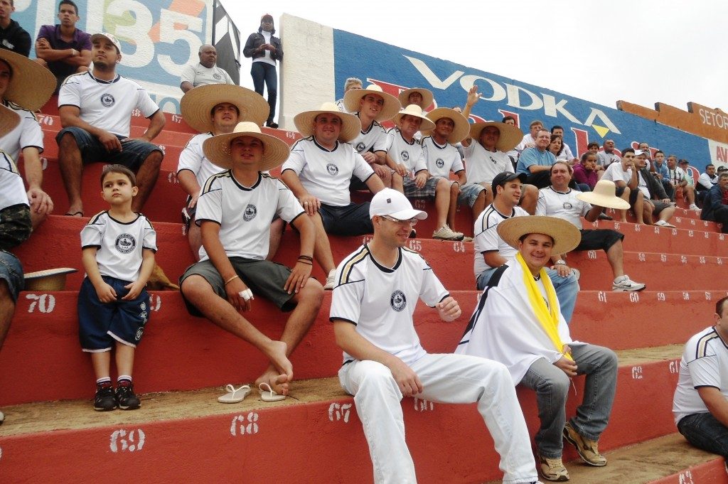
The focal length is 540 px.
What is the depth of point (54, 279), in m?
2.52
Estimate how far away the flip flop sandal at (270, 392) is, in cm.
233.8
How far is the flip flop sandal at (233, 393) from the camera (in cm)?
231.1
